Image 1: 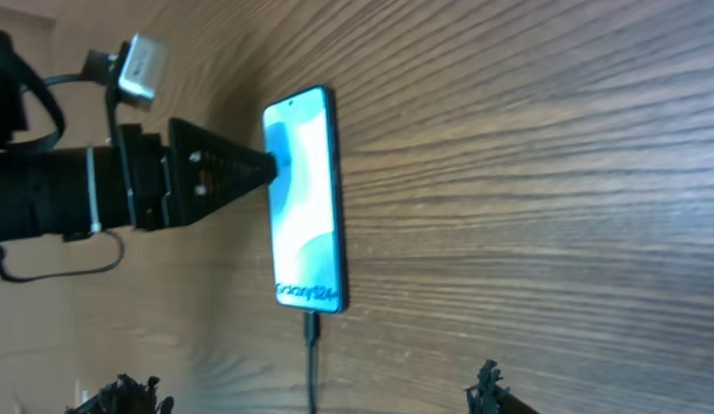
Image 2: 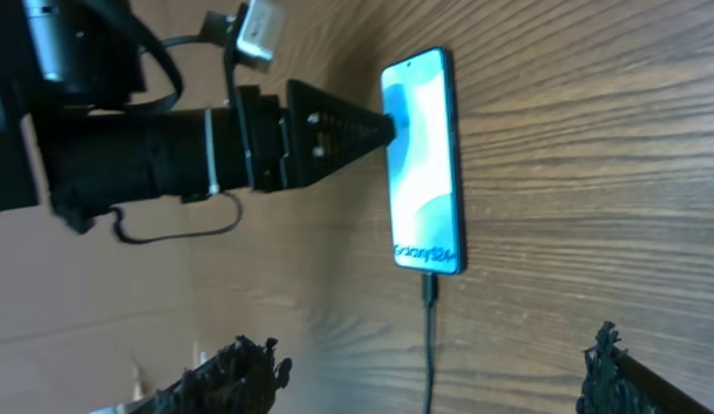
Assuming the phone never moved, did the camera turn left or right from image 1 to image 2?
left
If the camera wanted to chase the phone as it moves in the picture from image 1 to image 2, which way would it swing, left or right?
right
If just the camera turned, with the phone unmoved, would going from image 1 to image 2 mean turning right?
no
